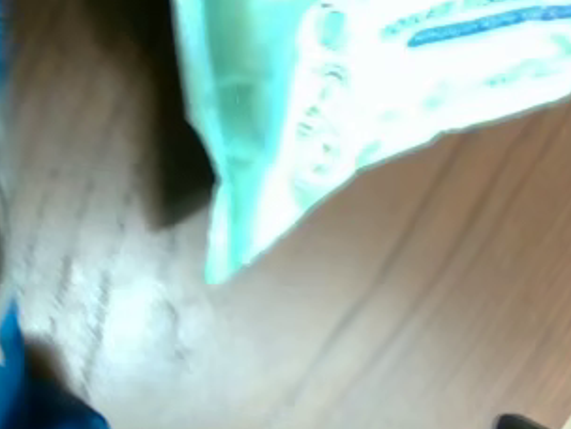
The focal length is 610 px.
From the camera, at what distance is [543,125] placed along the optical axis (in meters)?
0.23

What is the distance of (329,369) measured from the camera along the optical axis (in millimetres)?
205

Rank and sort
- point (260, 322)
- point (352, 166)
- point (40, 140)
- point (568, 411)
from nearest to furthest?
point (40, 140), point (352, 166), point (260, 322), point (568, 411)

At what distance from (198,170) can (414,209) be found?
84 millimetres

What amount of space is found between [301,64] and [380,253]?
96 millimetres

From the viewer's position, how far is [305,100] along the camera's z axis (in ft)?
0.40

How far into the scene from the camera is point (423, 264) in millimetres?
217

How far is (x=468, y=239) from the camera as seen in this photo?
0.23 meters

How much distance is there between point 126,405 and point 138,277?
0.126 ft

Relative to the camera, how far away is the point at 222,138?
4.72 inches

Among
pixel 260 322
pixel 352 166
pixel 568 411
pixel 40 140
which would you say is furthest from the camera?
pixel 568 411

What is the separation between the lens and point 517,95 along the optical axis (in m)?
0.17

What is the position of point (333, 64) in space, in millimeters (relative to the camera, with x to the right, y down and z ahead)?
(8, -28, 122)

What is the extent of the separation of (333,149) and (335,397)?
0.365 feet

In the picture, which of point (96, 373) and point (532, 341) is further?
point (532, 341)

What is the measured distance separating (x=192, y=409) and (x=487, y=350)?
0.15 metres

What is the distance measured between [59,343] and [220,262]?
0.141 feet

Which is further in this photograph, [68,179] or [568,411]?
[568,411]

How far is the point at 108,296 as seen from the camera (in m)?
0.14

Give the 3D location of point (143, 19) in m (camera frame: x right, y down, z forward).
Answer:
(-0.029, -0.040, 0.124)

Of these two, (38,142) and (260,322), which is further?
(260,322)

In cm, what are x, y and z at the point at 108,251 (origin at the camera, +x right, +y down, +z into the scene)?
(-4.1, 0.8, 13.6)

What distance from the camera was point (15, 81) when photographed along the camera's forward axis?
11.1 cm
